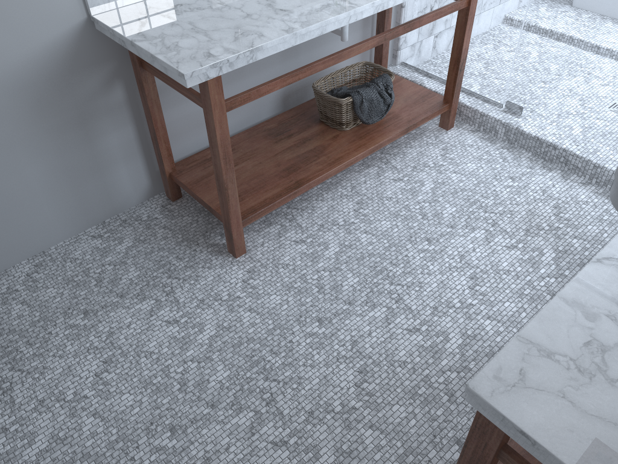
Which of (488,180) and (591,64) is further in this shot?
(591,64)

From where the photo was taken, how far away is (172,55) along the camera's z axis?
5.49 ft

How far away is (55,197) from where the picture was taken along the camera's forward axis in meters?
2.21

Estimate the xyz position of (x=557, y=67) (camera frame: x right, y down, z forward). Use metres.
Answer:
(2.09, -1.39, 4.51)

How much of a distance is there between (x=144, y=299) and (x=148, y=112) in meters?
0.76

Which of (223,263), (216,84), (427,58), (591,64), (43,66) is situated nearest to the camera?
(216,84)

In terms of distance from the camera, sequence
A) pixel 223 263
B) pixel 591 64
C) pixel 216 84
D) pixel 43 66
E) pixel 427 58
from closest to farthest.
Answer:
pixel 216 84
pixel 43 66
pixel 223 263
pixel 591 64
pixel 427 58

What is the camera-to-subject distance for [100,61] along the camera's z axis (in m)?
2.05

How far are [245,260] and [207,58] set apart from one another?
87 centimetres

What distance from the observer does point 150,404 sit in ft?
5.78

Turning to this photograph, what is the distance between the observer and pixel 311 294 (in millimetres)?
2090

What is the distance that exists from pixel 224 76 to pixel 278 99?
39cm

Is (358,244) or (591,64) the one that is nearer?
(358,244)

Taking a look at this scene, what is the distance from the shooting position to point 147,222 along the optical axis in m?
2.42

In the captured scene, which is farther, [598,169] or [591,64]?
[591,64]

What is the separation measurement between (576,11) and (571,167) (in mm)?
3082

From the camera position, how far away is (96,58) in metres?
2.03

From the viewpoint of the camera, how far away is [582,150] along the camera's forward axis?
2.57 m

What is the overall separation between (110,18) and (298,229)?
3.60 ft

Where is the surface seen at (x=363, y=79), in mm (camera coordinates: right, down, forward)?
(308, -859, 3017)

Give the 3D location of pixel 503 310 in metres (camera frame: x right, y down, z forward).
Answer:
(0.73, 0.29, 2.01)

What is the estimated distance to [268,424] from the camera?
1701 mm

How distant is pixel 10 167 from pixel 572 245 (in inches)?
89.3
